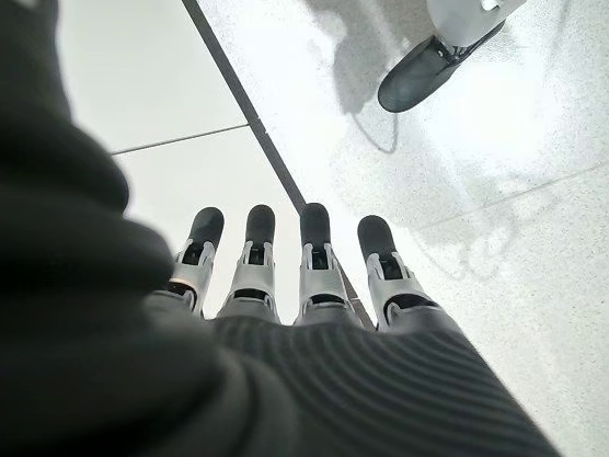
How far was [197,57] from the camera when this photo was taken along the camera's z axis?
0.443 metres

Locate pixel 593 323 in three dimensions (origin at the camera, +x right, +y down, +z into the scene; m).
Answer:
(0.438, 0.146, 0.551)

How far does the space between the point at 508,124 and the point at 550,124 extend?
0.048 meters

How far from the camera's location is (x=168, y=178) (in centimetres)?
32.9

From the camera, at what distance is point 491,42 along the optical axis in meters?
0.466

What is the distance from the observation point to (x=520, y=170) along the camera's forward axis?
510 millimetres

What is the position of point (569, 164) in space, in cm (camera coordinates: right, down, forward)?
(36.0, -8.8, 49.2)

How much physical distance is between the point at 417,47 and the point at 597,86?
8.94 inches

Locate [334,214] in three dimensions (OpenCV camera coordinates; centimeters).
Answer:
(5.3, -2.6, 60.1)

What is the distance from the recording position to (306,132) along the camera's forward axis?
0.563 m

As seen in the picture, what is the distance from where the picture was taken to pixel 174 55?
40.3cm

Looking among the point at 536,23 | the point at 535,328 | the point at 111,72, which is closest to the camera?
the point at 111,72

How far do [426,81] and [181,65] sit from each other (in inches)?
13.09

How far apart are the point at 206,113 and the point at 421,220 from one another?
0.383 m

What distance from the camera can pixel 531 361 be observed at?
0.594 metres

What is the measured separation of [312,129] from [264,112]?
0.092m

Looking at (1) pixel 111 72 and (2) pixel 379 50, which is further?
(2) pixel 379 50

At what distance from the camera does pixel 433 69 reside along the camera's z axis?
1.489 ft

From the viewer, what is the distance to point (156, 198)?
30.7 cm

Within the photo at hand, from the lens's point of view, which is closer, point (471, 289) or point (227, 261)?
point (227, 261)

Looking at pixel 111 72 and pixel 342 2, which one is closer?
pixel 111 72

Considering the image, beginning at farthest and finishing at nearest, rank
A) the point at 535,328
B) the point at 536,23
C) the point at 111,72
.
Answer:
the point at 535,328
the point at 536,23
the point at 111,72
